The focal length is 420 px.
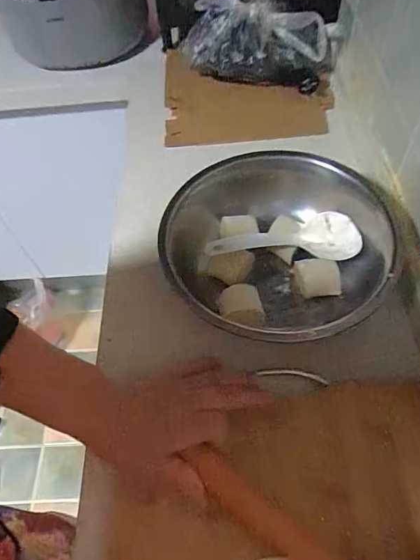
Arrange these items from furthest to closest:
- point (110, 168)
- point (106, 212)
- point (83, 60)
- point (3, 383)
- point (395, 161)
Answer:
1. point (106, 212)
2. point (110, 168)
3. point (83, 60)
4. point (395, 161)
5. point (3, 383)

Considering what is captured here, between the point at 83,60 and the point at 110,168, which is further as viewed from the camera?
the point at 110,168

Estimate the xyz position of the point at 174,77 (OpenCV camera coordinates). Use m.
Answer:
(-0.065, -0.366, 0.757)

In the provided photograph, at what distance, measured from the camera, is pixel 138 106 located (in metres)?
0.851

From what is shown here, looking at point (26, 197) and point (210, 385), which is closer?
point (210, 385)

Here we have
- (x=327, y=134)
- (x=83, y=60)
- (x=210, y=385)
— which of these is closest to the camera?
(x=210, y=385)

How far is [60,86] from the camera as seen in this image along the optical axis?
0.808 metres

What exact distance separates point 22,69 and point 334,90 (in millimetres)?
606

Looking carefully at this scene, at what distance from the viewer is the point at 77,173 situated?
1.046 meters

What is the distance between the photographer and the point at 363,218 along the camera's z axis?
1.711 feet

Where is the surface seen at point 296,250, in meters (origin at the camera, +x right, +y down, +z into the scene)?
(0.104, -0.036, 0.505)

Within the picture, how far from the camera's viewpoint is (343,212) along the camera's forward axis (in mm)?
528

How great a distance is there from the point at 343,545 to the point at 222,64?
70.6cm

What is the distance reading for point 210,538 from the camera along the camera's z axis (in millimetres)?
348

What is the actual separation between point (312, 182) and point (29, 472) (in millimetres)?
1142

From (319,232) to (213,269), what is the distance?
0.145m

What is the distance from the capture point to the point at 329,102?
714 millimetres

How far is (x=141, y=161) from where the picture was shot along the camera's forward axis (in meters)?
1.017

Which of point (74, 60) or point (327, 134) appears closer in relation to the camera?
point (327, 134)

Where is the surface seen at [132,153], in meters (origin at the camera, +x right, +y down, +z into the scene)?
(-0.185, -0.301, 0.991)

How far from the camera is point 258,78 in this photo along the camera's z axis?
0.734 meters

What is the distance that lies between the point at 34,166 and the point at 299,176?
2.423 ft

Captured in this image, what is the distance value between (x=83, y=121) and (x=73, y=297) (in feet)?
2.491
